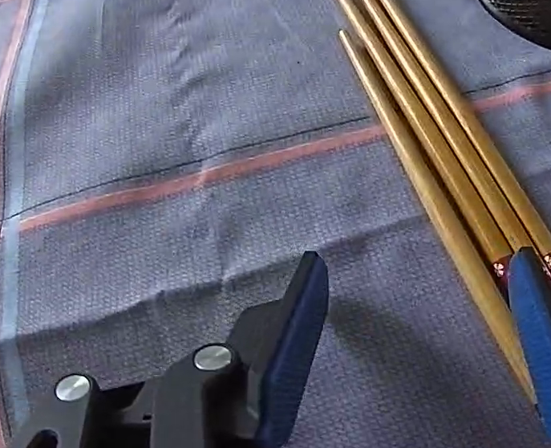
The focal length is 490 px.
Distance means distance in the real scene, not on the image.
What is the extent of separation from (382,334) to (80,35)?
0.175 m

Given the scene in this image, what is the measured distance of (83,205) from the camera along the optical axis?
157mm

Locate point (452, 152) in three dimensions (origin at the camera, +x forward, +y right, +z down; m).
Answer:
(0.147, 0.055, -0.022)

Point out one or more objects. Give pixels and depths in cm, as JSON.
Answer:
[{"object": "checked tablecloth", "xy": [133, 67], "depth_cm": 18.5}]

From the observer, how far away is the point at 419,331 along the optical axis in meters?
0.127

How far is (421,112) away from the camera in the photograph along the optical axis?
0.513 ft

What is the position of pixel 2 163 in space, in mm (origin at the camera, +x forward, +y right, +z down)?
(170, -108, -17)

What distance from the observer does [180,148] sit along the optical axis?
16.4cm

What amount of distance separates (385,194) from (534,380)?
0.257 feet

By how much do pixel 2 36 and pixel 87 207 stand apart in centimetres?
12.3

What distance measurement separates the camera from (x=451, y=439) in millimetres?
112

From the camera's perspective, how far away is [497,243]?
12.9cm

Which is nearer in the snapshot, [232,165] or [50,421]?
[50,421]

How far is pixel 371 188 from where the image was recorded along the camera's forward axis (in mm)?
150

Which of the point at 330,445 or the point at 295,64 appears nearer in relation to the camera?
the point at 330,445

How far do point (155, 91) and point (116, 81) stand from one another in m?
0.020

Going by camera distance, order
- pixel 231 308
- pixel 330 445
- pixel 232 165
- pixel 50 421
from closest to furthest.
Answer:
1. pixel 50 421
2. pixel 330 445
3. pixel 231 308
4. pixel 232 165

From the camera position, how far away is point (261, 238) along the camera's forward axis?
0.146 m
